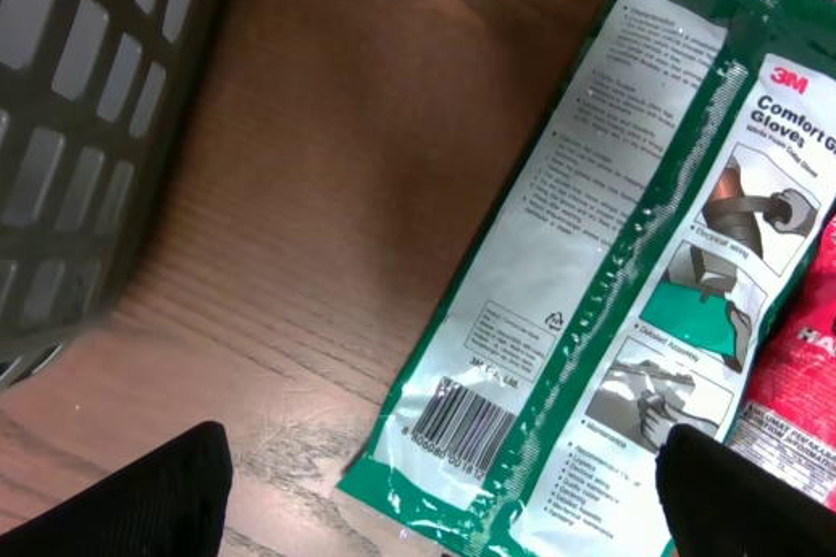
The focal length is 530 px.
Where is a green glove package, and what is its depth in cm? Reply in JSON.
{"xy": [736, 89], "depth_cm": 22.2}
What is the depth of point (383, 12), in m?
0.235
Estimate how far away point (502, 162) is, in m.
0.236
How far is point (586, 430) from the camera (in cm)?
22.2
